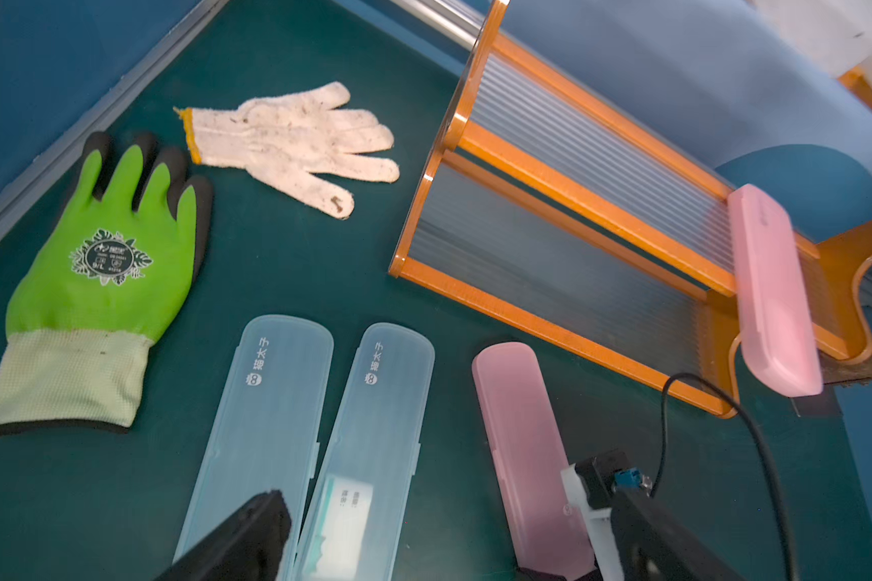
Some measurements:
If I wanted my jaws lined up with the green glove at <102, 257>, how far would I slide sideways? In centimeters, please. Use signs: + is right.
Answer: -26.5
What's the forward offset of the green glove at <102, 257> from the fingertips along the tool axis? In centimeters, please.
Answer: 18.3
